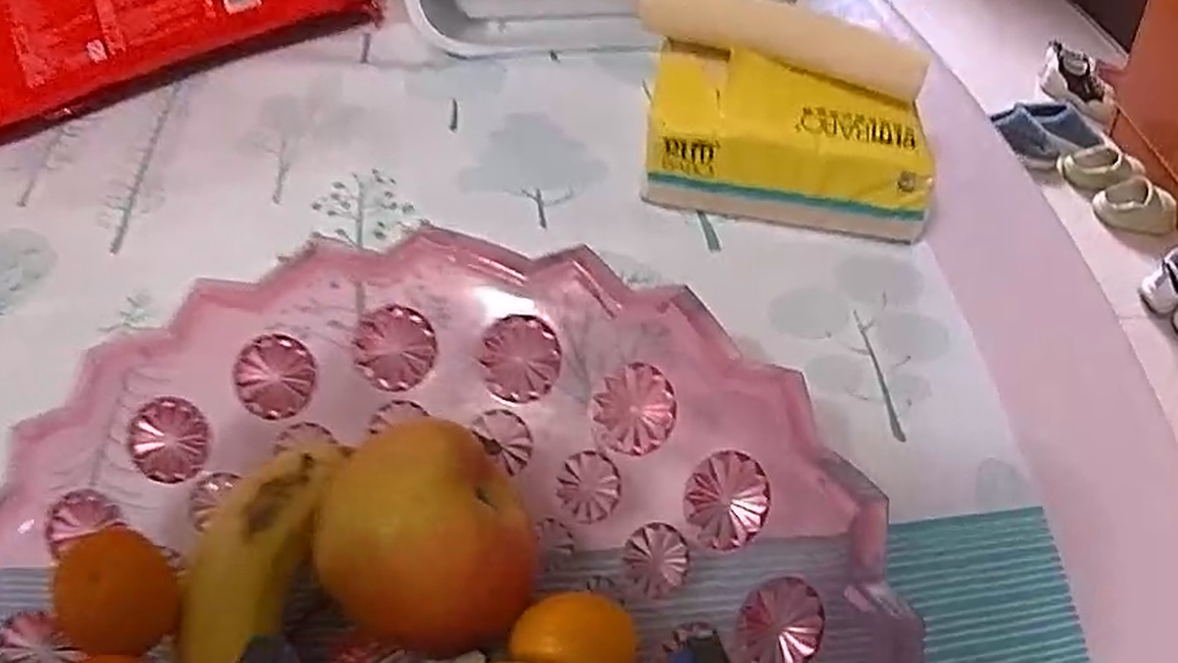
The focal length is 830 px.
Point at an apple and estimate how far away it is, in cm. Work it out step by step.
Pixel: (422, 536)
Endpoints: (357, 448), (492, 642)
Span in the image = √((492 - 357)² + (642 - 448)²) = 236 px
Actual span ≈ 6.6 cm
Distance from the camera = focal length × actual span / span in the image = 830 × 6.6 / 236 = 23.2 cm
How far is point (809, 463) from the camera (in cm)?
22.3
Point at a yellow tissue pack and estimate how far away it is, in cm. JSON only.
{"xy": [784, 114], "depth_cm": 33.4}
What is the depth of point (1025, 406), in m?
0.300
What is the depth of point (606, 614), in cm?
23.2
